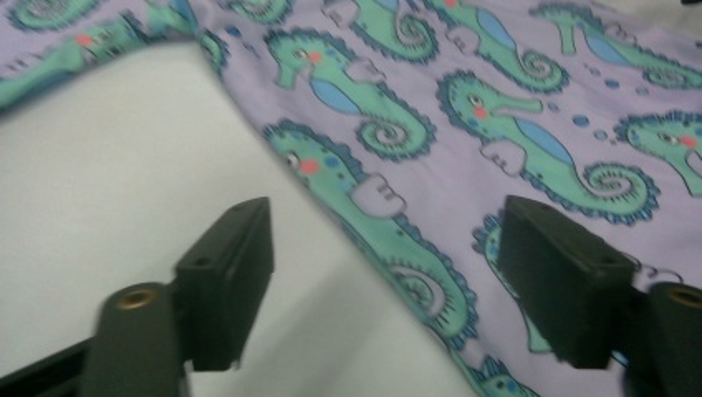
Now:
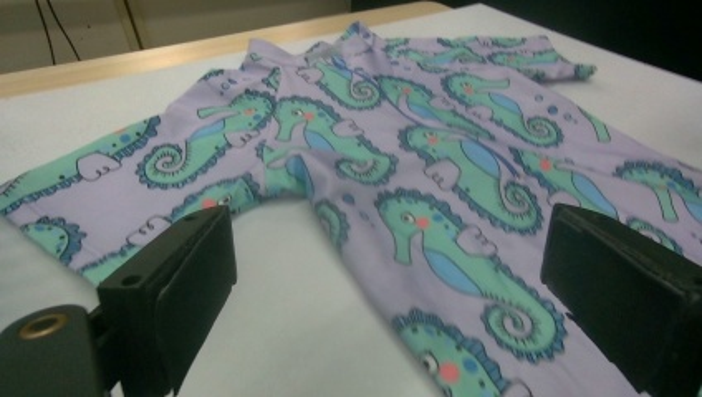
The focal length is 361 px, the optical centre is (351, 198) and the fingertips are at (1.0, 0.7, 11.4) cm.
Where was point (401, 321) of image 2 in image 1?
[270, 129]
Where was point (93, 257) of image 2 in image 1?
out of view
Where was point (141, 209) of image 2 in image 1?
[11, 48]
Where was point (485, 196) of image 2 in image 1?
[380, 29]
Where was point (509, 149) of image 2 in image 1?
out of view
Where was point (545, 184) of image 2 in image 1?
[445, 18]
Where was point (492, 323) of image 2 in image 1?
[365, 134]
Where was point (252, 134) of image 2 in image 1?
out of view
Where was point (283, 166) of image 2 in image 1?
[166, 3]
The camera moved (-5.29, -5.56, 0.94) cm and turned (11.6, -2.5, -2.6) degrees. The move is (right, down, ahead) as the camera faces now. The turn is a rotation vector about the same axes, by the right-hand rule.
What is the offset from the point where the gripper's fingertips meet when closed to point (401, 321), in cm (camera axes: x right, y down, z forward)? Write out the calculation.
In image 1: (270, 129)
Lens distortion: small
With the camera's turn undone = (270, 129) rotated by (-11.6, 2.5, 2.6) degrees = (289, 200)
Parallax in y = 200 - 321 = -121 px
Pixels from centre = 200 - 198 = 2 px
Depth = (focal length * move down - pixels from centre * move ahead) / parallax = (361 * (-5.56) - 2 * 0.94) / (-121) = (-2007.16 - 1.88) / (-121) = -2009.04 / (-121) = 16.6 cm
Right of the camera = (x - centre x) * depth / focal length = (401 - 351) * 16.6 / 361 = 2.3 cm
Down from the camera = (y - centre y) * depth / focal length = (321 - 198) * 16.6 / 361 = 5.7 cm
From the fingertips = (right, down, depth) - fingertips = (2.3, 5.7, 16.6) - (1.0, 0.7, 11.4) = (1.3, 5.0, 5.2) cm
Between the fingers? no
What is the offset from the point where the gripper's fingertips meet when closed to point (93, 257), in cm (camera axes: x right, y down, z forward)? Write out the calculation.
In image 1: out of view, so can't triangulate
Depth by eye ≈ 18.4 cm
Right of the camera ≈ -13.3 cm
Down from the camera ≈ 3.0 cm
From the fingertips = (right, down, depth) - fingertips = (-13.3, 3.0, 18.4) - (1.0, 0.7, 11.4) = (-14.3, 2.3, 7.0) cm
Between the fingers? no
